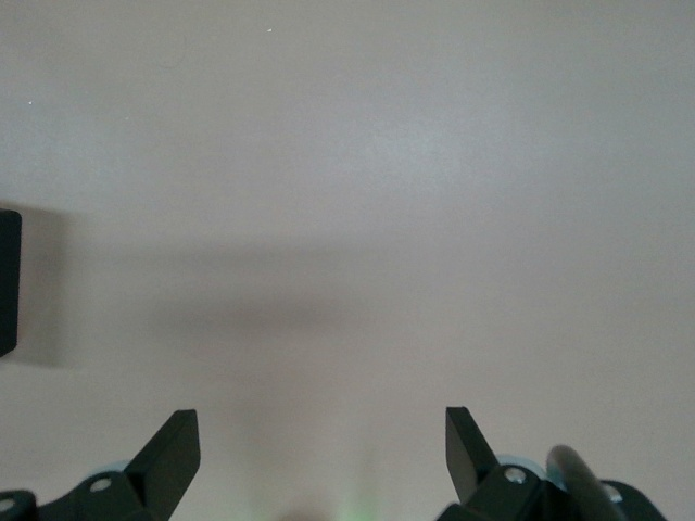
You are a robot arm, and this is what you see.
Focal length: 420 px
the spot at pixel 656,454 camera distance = 69.2 centimetres.
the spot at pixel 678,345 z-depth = 65.9 centimetres.
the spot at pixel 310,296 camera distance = 65.0 centimetres.
